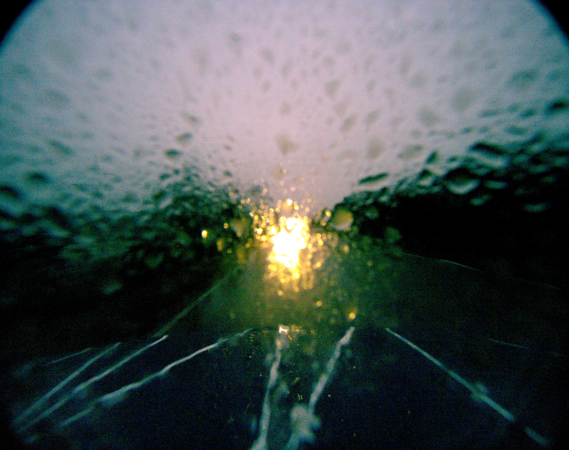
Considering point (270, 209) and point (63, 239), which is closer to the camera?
point (63, 239)

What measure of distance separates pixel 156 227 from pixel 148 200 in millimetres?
37690

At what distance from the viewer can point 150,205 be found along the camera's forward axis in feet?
45.0

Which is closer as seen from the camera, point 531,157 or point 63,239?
point 531,157

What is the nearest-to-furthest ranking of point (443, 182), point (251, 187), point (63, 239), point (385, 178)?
point (443, 182) → point (63, 239) → point (385, 178) → point (251, 187)

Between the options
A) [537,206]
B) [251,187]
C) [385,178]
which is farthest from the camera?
[251,187]

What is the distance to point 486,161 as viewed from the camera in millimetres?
11855

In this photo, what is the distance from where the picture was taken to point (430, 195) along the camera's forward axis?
1606 cm

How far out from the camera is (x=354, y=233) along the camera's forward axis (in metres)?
28.9

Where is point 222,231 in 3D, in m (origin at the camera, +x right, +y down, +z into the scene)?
(-7.05, 0.42, 22.14)

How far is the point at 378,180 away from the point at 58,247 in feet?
117

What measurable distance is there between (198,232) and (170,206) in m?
3.15

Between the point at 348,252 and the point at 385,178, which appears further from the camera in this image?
the point at 385,178

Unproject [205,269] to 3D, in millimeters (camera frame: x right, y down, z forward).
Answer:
(-3147, 1651, 7840)

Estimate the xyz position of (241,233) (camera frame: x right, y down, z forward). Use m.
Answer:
(-6.09, 0.84, 27.57)

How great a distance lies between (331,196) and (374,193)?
25.8 meters

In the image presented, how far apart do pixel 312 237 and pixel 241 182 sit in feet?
37.2

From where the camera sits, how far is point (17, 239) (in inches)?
624

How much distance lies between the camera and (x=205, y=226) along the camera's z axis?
53.3ft

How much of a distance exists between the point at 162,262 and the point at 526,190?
17.2 meters

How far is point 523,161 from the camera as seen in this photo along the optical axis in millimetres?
9457

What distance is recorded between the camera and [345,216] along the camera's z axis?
37.4 m

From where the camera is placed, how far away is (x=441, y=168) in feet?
48.8
